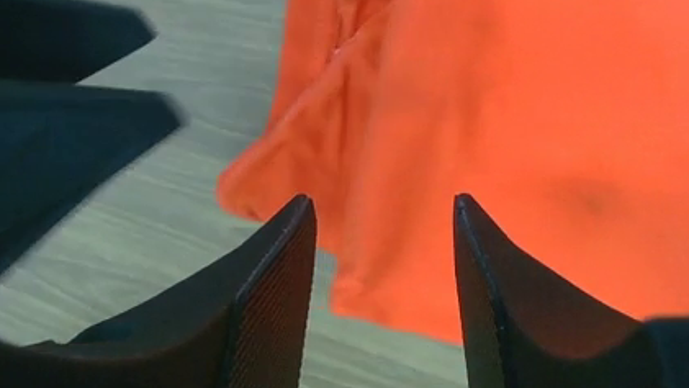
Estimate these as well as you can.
Lining my fingers up with the cloth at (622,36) takes a sideways move of 8.9 centimetres right.
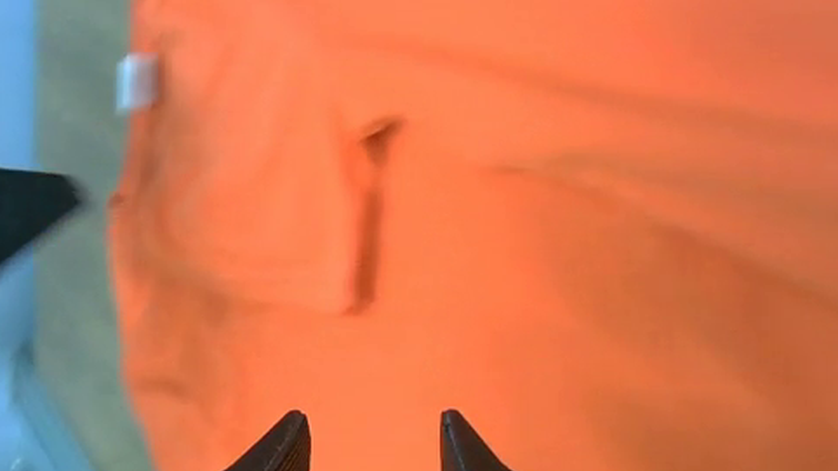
Lining my fingers up with the cloth at (656,183) takes a sideways move of 7.5 centimetres right.
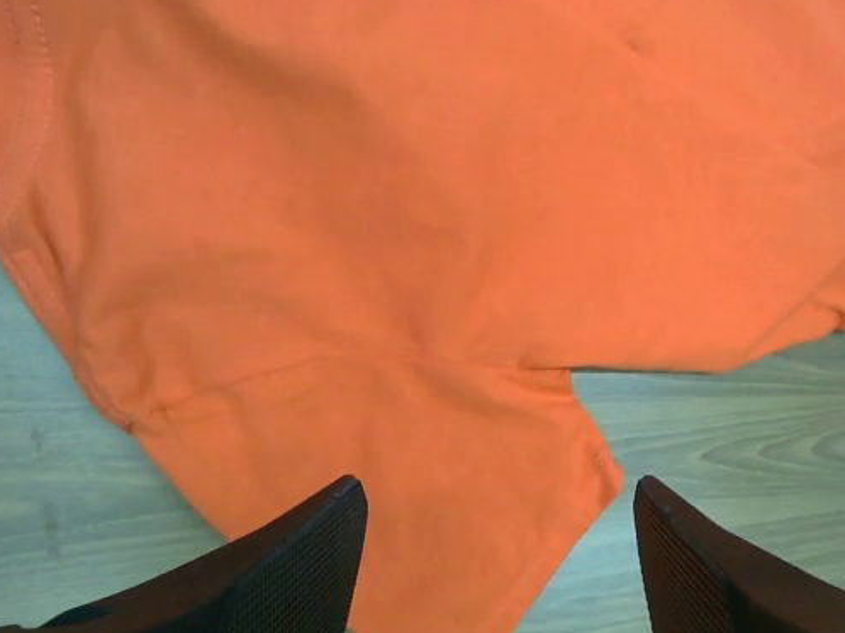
Lining my fingers up with the cloth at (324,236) takes a sideways move of 8.5 centimetres left.
